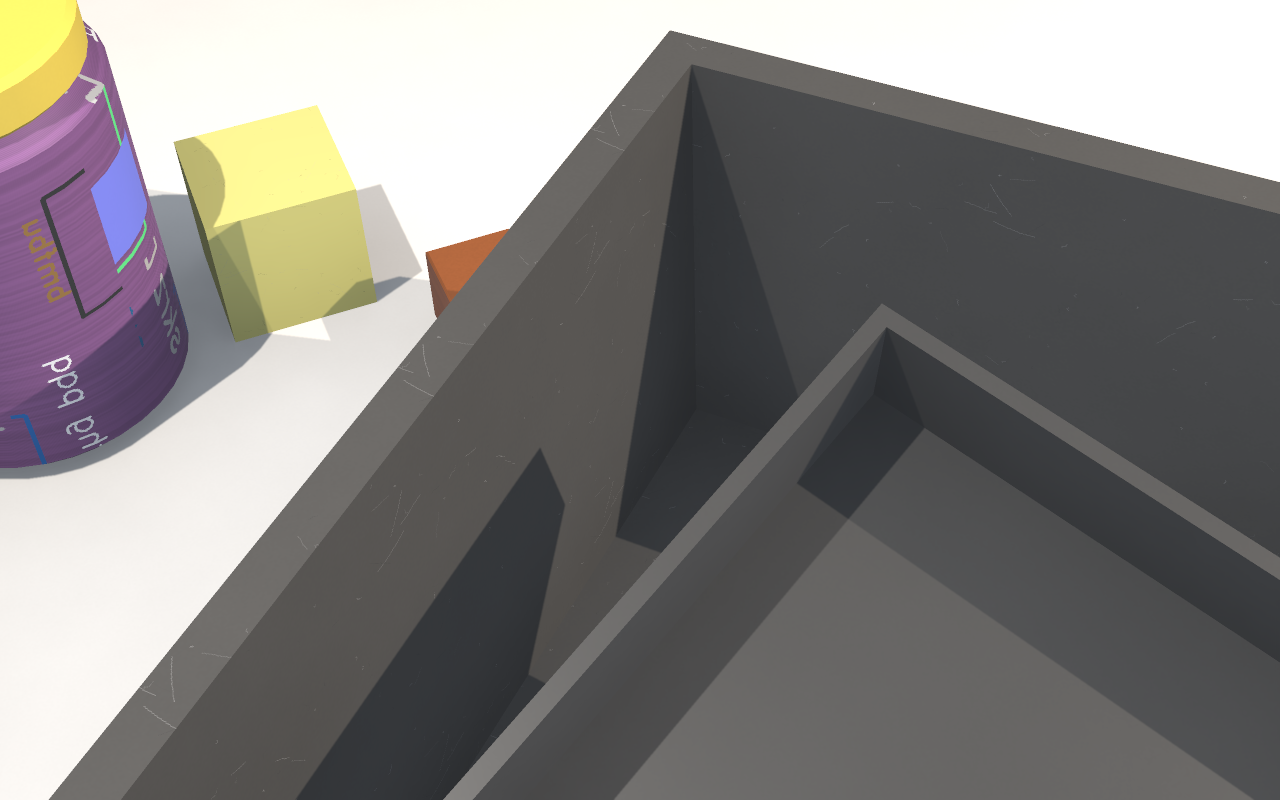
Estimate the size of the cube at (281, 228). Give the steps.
True size ≈ 6.2 cm
Edge pixels: (252, 122), (307, 321)
Size in pixels = √((307 − 252)² + (321 − 122)²) = 206 px
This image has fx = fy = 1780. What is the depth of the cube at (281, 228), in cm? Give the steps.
Distance from the camera = focal length × true size / size in pixels = 1780 × 6.2 / 206 = 53.6 cm
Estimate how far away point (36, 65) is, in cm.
42.5
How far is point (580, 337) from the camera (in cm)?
40.6
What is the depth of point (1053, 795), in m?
0.338
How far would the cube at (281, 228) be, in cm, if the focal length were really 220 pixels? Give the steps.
Distance from the camera = focal length × true size / size in pixels = 220 × 6.2 / 206 = 6.6 cm
